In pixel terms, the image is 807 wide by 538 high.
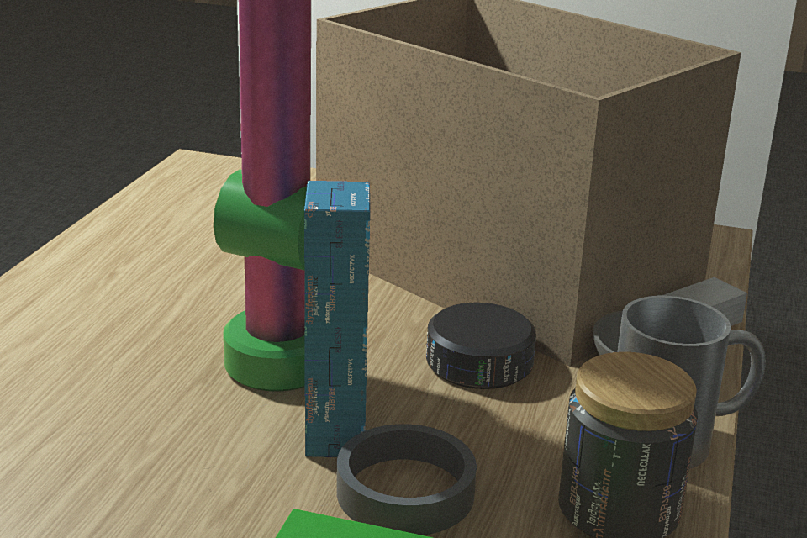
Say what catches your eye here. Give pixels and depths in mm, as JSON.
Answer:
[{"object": "jar", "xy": [628, 446], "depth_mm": 710}]

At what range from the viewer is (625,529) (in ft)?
2.412

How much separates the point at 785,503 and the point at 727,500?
1.223m

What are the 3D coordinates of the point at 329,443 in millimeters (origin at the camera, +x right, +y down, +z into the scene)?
(-51, 120, 818)

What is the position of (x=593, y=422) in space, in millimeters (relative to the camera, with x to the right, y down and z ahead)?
(115, 93, 721)

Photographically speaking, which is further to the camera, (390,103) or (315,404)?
(390,103)

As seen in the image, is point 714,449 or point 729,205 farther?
point 729,205

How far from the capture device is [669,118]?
933 mm

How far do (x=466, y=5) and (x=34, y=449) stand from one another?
0.605 meters

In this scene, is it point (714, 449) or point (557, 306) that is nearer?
point (714, 449)

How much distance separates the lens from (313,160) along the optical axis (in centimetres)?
154.5

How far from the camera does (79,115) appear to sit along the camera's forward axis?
3539 millimetres

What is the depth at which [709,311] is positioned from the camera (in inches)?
32.65

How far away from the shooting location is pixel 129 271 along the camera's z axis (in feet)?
3.527

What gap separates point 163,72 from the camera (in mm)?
3960

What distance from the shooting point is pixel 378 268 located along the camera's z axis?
107.6cm

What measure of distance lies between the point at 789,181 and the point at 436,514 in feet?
8.956

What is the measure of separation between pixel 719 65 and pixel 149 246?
53.9 centimetres
